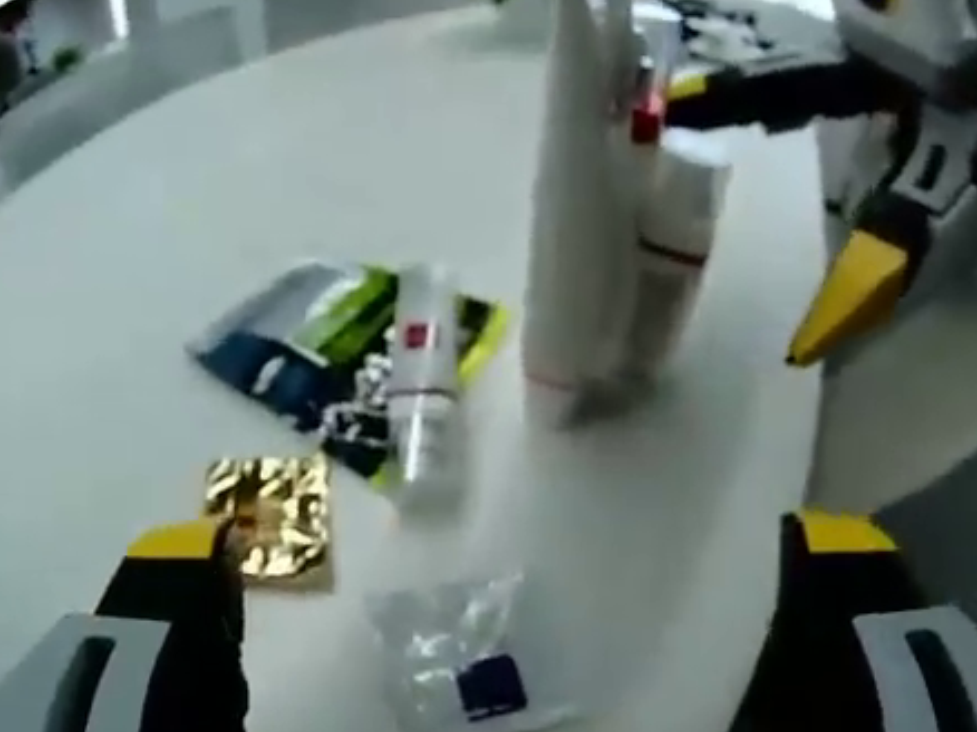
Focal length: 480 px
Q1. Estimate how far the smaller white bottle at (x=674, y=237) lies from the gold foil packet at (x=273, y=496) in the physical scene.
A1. 195 mm

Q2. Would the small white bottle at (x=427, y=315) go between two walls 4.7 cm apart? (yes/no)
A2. Yes

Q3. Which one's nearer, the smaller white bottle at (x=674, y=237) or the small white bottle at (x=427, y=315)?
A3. The smaller white bottle

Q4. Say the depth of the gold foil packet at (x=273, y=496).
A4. 180 mm

